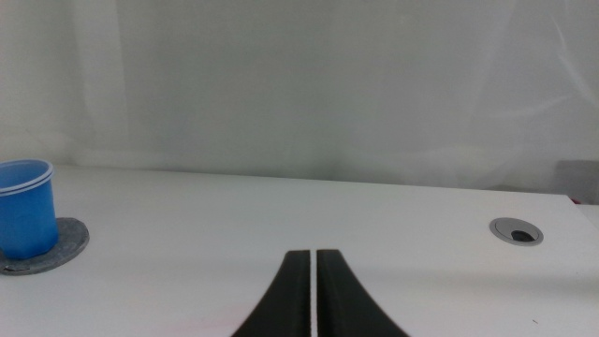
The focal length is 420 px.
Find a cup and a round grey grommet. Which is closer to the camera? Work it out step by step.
Cup: pixel (28, 218), depth ≈ 39.0 cm
Round grey grommet: pixel (512, 229), depth ≈ 49.7 cm
Compare the depths: 39.0 < 49.7
Closer to the camera: cup
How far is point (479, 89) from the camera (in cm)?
55.9
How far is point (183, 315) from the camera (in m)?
0.36
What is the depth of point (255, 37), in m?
0.52
